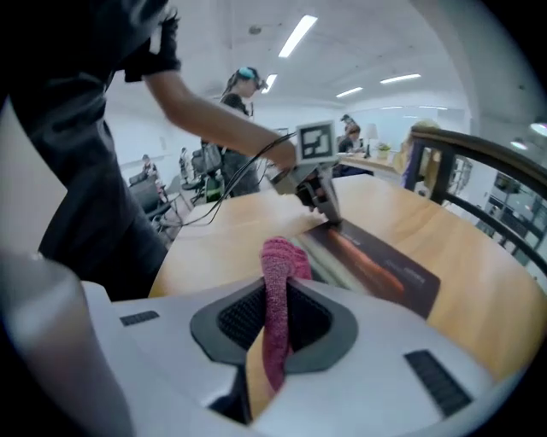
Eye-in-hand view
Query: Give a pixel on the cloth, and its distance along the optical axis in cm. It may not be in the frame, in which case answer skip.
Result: (275, 286), 9.0 centimeters
